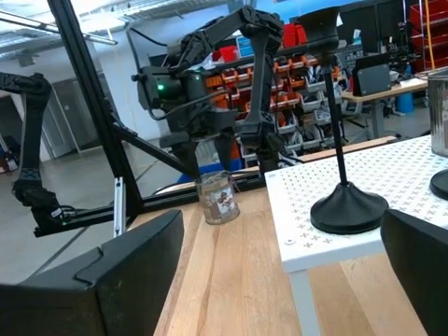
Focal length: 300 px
L/R offset to the large white perforated board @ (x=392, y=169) from the tips?
Centering the tool tip on the large white perforated board calls for a sideways translation of 15.1 centimeters to the right.

How far should I advance the hand so its fingertips are level with the large white perforated board?
The large white perforated board lies ahead of the gripper tips, along the gripper axis, by 23.3 centimeters.

